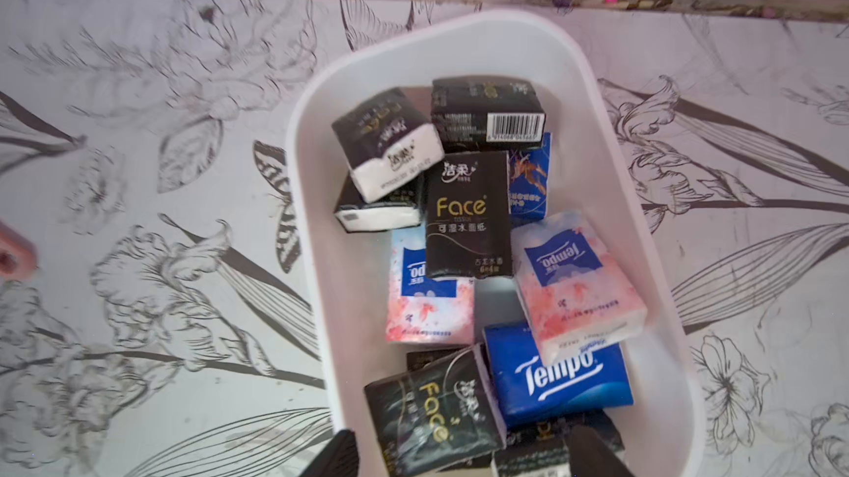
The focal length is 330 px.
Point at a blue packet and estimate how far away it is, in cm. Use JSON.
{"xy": [557, 379], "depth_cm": 18.1}
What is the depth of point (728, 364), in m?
0.205
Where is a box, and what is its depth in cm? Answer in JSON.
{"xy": [333, 278], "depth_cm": 17.6}
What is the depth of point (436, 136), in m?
0.168
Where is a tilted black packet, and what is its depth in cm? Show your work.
Pixel: (433, 414)
Edges: (375, 432), (492, 396)
Size in the image = √((492 − 375)² + (432 − 396)²) = 122 px
Actual size ≈ 6.3 cm
Depth = focal length × actual size ÷ size in the image = 330 × 6.3 ÷ 122 = 17.0 cm
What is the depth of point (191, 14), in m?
0.270
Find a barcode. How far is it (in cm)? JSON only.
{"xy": [513, 124], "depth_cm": 18.2}
